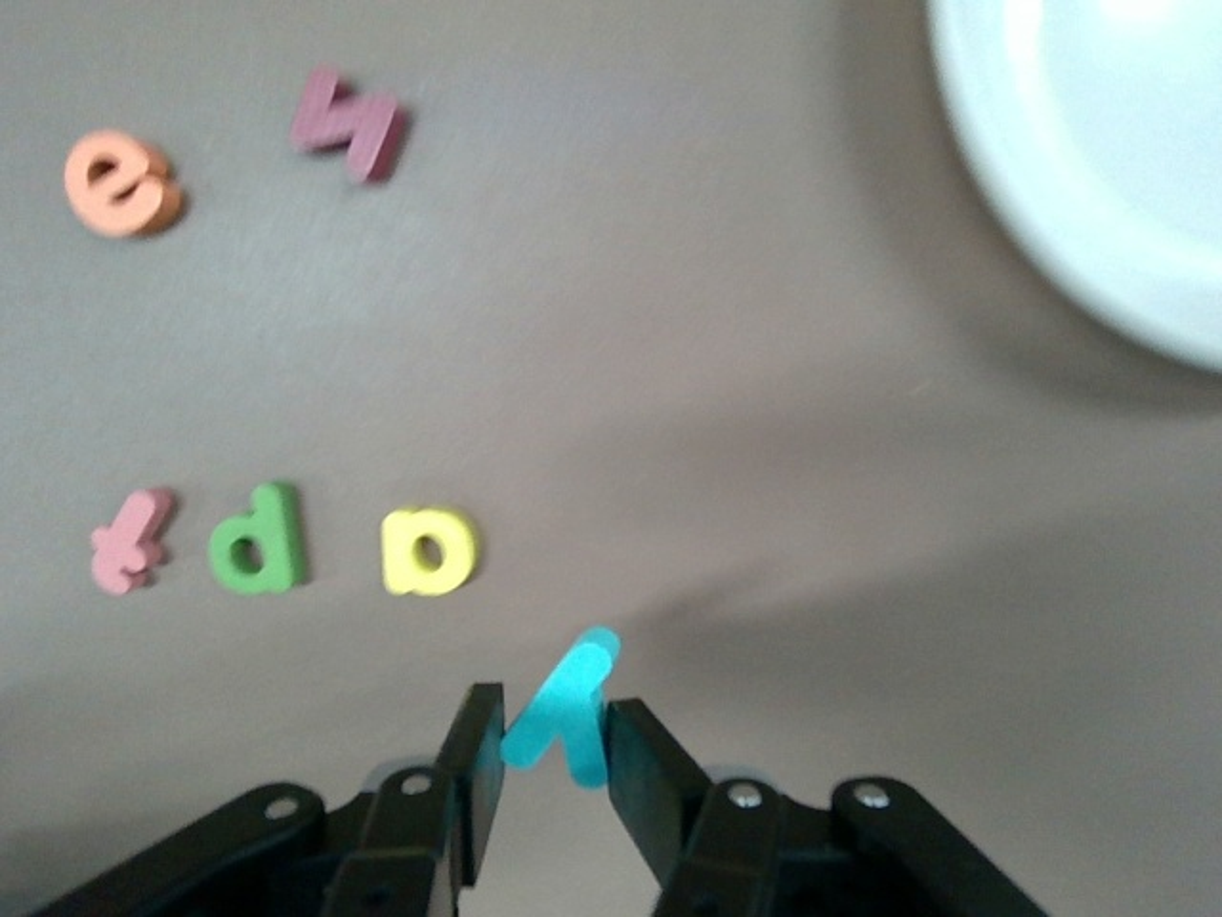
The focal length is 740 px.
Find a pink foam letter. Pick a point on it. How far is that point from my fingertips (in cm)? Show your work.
Where the fingertips would meet: pixel (567, 730), depth ≈ 16.4 cm
Pink foam letter: pixel (333, 119), depth ≈ 19.2 cm
Ahead = object depth - fingertip depth = 19.2 - 16.4 = 2.8 cm
Right of the fingertips ≈ -6.3 cm
Down from the fingertips ≈ -14.9 cm
Straight-line distance = √(ahead² + right² + down²) = √(2.8² + (-6.3)² + (-14.9)²) = 16.4 cm
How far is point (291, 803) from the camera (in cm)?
10.8
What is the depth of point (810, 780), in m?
0.23
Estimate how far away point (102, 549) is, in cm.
21.6
